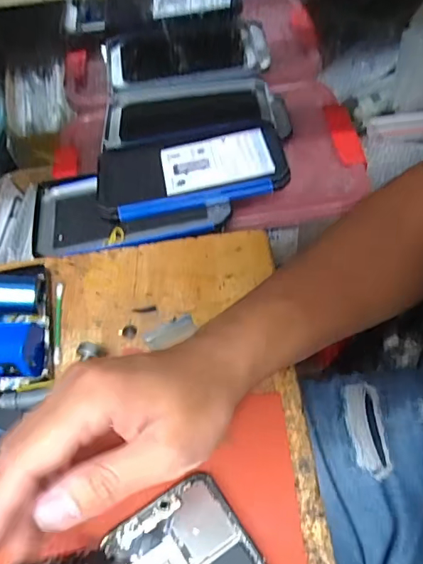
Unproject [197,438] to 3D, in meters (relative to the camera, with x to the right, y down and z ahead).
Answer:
(-0.006, 0.079, 0.226)

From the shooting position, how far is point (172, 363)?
0.25 meters

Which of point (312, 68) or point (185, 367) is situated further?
point (312, 68)

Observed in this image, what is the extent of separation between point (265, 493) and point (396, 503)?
19.8cm

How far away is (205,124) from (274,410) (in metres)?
0.30

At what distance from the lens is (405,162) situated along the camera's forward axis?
0.55 metres

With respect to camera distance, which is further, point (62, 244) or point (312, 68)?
point (312, 68)

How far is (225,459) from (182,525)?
0.04 metres

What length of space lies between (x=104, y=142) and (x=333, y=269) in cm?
29.0

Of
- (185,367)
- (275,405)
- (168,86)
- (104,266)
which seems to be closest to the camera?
(185,367)

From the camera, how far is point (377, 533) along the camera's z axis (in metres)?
0.39

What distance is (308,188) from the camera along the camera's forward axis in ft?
1.54

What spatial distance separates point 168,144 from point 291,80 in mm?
183

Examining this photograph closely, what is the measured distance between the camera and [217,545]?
25.3 centimetres

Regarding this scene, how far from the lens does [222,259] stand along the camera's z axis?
0.38 metres

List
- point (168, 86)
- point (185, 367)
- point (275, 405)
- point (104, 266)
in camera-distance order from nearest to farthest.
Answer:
point (185, 367) < point (275, 405) < point (104, 266) < point (168, 86)

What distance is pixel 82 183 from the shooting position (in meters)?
0.46

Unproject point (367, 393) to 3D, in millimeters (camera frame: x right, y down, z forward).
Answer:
(164, 117, 465)

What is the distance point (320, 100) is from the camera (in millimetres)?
519

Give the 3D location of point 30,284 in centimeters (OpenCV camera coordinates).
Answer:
(-13.2, 0.3, 35.4)

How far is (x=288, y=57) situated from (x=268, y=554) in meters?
0.53

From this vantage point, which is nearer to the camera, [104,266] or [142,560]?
[142,560]

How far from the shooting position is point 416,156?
0.55 metres
